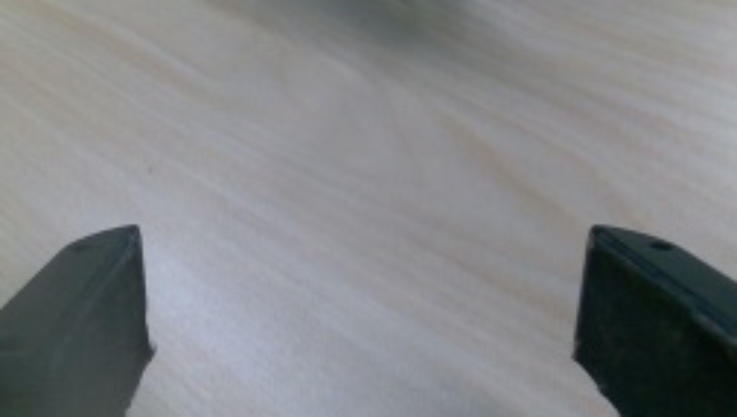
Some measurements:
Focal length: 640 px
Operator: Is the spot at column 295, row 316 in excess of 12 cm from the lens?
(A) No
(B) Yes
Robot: B
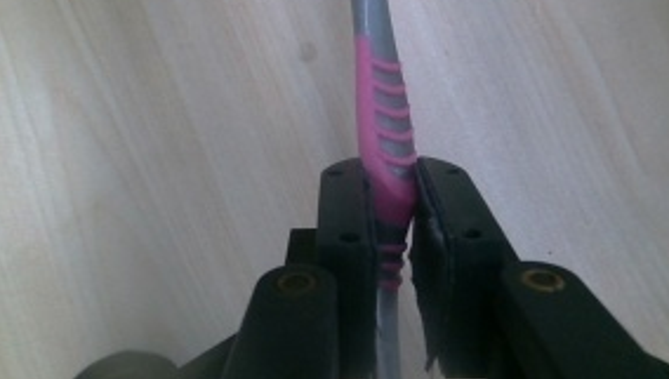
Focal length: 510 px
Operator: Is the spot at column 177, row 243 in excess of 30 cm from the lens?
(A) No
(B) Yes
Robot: A
